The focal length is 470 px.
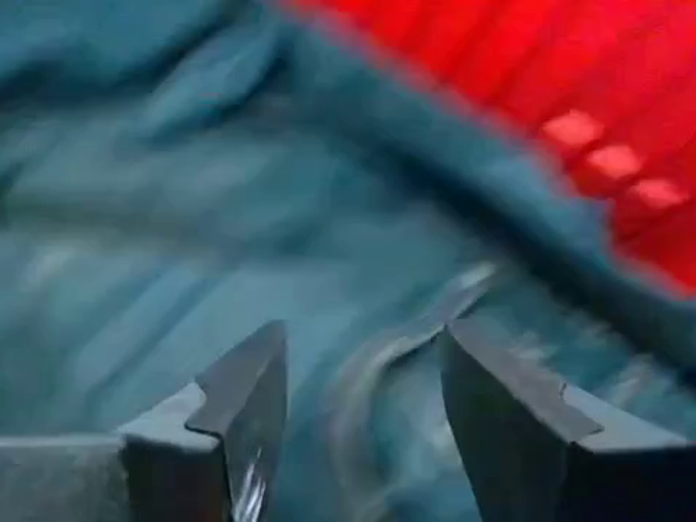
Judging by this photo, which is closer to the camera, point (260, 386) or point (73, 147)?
point (260, 386)

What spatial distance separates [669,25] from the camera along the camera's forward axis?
223 millimetres

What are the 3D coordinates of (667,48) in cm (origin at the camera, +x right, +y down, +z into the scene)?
(14.9, -10.0, 23.0)

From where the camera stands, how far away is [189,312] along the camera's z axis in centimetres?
19.0

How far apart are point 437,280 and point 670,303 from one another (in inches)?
4.35

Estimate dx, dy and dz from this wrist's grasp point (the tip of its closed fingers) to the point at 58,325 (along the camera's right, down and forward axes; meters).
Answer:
(-0.111, 0.005, 0.058)

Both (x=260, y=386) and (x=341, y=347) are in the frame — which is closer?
(x=260, y=386)

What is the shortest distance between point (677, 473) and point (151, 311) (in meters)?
0.17

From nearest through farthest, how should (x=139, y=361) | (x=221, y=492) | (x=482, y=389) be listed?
(x=221, y=492) → (x=482, y=389) → (x=139, y=361)

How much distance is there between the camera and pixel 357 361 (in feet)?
0.64

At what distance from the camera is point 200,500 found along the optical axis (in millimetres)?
55

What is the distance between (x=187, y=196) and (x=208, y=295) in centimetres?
5.0

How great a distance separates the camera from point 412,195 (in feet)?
0.86

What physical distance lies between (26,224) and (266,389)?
165 millimetres

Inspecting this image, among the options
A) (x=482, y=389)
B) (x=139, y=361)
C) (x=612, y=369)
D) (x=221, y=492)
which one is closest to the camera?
(x=221, y=492)

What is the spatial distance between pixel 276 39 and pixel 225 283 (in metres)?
0.14

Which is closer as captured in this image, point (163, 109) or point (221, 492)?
point (221, 492)

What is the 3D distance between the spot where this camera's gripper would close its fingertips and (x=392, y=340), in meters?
0.10

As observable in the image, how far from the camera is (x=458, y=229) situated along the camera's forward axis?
26.2 centimetres

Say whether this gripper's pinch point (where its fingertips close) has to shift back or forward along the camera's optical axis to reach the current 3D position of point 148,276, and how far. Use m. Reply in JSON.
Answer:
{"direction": "forward", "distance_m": 0.079}

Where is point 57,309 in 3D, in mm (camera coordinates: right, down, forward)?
(-110, 18, 169)

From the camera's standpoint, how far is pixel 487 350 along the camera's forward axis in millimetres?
90

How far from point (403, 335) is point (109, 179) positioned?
0.15m

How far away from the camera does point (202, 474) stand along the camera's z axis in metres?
0.06

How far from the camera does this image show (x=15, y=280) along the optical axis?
17.0cm

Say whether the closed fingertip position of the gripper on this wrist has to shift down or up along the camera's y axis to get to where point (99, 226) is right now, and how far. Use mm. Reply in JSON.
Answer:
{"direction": "up", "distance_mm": 34}

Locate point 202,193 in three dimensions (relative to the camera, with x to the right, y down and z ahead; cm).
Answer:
(-6.9, -3.2, 21.6)
